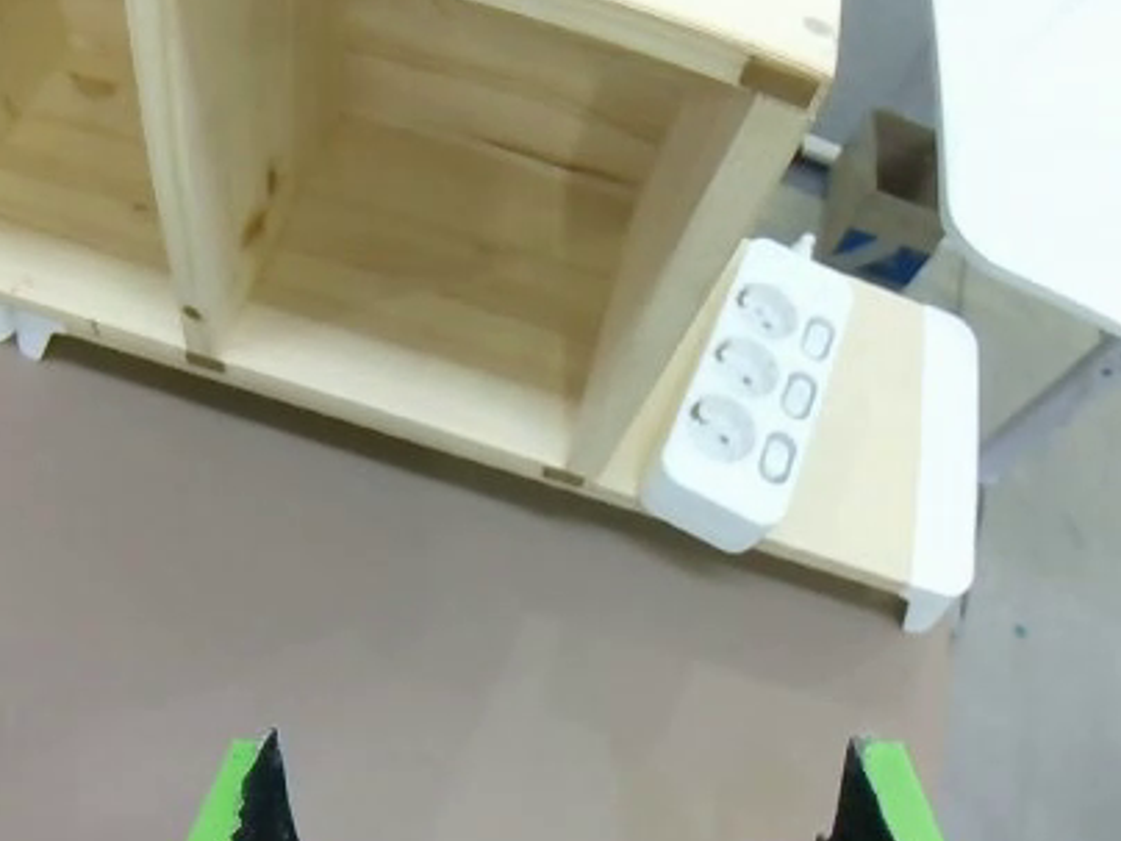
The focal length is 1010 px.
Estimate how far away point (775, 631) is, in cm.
55.8
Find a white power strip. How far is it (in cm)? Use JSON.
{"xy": [722, 481], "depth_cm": 48.3}
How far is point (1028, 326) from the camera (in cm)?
199.1
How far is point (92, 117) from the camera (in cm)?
53.0
